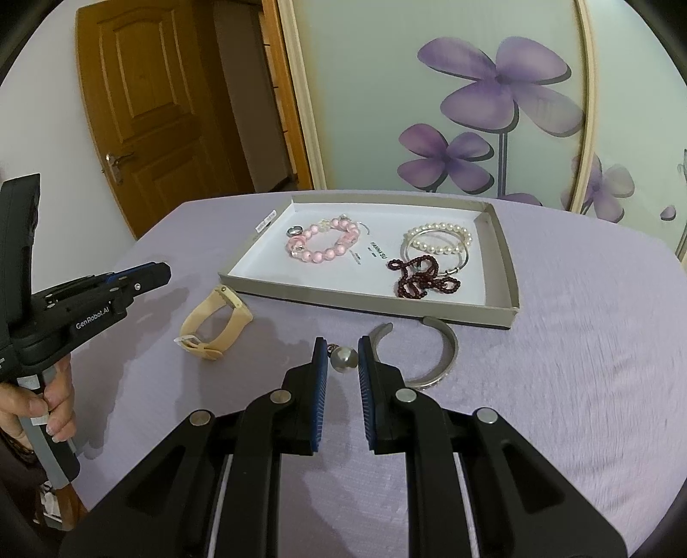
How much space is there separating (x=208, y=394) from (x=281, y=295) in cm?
11.7

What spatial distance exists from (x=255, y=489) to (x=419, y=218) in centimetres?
34.3

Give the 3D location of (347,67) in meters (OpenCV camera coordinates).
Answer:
(0.012, -0.557, 0.534)

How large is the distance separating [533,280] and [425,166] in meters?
0.548

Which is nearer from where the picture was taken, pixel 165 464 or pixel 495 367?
pixel 165 464

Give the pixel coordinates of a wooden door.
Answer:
(146,107)

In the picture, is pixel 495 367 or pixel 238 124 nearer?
pixel 495 367

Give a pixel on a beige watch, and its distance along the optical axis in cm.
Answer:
(215, 320), 25.3 cm

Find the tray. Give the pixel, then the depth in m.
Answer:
(369, 301), 0.216 m

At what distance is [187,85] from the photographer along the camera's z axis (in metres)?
1.070

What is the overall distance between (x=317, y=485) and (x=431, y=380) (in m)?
0.107

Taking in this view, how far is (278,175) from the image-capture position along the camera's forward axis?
2.419 metres

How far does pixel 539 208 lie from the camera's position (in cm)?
33.3

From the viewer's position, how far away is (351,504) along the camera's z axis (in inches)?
4.61

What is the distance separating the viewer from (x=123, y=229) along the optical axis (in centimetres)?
99.3

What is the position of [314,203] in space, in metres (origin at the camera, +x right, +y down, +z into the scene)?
(-0.042, -0.113, 0.388)

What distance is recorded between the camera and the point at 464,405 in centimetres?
15.6

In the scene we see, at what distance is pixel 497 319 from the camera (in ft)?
0.609

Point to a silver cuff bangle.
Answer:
(447,348)

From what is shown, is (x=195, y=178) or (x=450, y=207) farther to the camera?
(x=195, y=178)

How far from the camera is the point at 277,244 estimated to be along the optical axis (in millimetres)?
340
